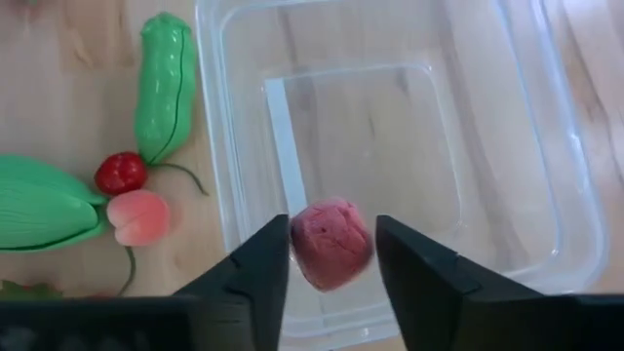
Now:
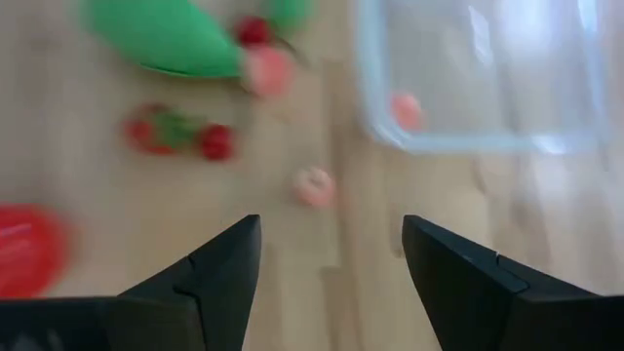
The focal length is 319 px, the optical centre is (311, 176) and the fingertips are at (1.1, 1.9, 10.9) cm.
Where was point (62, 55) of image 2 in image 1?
out of view
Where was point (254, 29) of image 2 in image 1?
[119, 171]
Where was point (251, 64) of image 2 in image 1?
[122, 213]
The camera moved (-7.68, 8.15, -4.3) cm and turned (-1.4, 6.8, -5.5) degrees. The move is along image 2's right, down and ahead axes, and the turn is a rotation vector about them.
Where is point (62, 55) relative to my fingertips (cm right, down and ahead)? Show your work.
In image 1: out of view, so can't triangulate
Depth by eye ≈ 19.2 cm
Right of the camera ≈ -15.2 cm
Down from the camera ≈ -7.4 cm
From the fingertips = (right, down, depth) - fingertips = (-15.2, -7.4, 19.2) - (1.1, 1.9, 10.9) = (-16.3, -9.3, 8.3) cm
Is that point where the fingertips would close? no
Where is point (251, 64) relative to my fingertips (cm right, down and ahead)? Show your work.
In image 1: (122, 213)
Lens distortion: small
Corrected for the turn = (122, 213) rotated by (1.4, -6.8, 5.5) degrees = (65, 186)
Shift in x = 65 - 251 = -186 px
Pixels from centre = 65 - 311 = -246 px
Depth = (focal length * move right - pixels from centre * move ahead) / shift = (319 * (-7.68) - (-246) * (-4.3)) / (-186) = (-2449.92 - 1057.8) / (-186) = -3507.72 / (-186) = 18.9 cm
Right of the camera = (x - centre x) * depth / focal length = (251 - 311) * 18.9 / 319 = -3.6 cm
Down from the camera = (y - centre y) * depth / focal length = (64 - 176) * 18.9 / 319 = -6.6 cm
From the fingertips = (right, down, depth) - fingertips = (-3.6, -6.6, 18.9) - (1.1, 1.9, 10.9) = (-4.7, -8.5, 8.0) cm
Is that point where the fingertips would close? no
